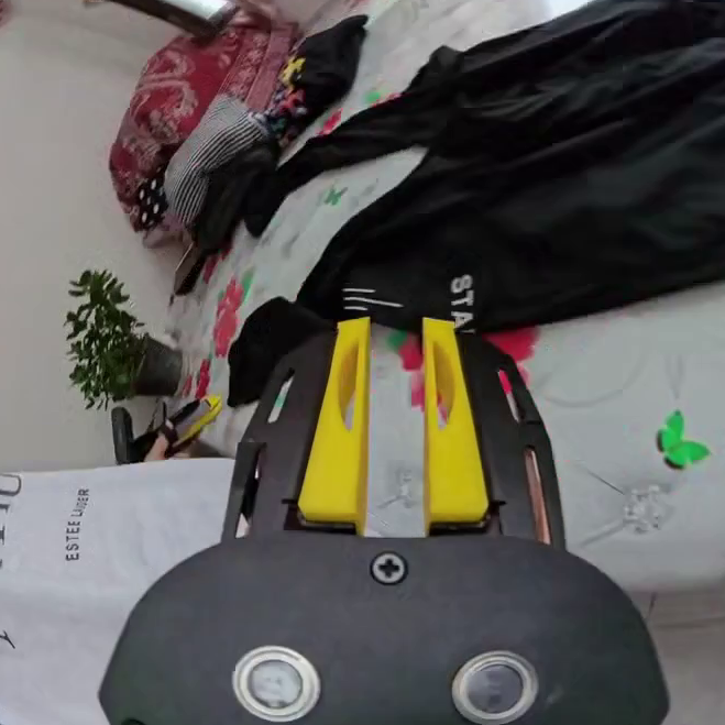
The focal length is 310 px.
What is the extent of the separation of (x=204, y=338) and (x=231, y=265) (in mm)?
315

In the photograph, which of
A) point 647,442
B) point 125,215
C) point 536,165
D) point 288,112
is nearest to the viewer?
point 647,442

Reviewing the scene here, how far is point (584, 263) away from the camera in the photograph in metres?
0.22

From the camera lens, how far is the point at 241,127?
77.6 centimetres

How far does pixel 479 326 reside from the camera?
0.29 meters

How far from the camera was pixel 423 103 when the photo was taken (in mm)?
383

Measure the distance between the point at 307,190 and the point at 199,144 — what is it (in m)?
0.54

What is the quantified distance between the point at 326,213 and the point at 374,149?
0.17m

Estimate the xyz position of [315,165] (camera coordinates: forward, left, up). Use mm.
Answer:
(644, 120, 469)

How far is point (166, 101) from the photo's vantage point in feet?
3.33

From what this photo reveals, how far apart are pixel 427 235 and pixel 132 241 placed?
6.748 ft

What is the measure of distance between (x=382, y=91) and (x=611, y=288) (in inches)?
26.82

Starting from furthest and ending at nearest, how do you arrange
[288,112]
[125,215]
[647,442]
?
[125,215], [288,112], [647,442]

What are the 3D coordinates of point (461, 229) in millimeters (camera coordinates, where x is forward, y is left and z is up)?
(320, -113, 151)

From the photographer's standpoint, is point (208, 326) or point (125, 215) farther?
point (125, 215)

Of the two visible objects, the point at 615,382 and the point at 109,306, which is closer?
the point at 615,382

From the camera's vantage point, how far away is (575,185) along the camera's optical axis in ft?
0.74

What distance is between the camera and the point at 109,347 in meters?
1.09

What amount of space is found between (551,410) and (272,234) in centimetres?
80.3

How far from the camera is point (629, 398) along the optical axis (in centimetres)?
19.5

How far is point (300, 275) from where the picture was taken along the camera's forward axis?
623mm

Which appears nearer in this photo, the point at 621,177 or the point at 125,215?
the point at 621,177

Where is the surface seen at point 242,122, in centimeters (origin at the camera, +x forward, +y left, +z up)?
(77.4, 40.7, 76.7)
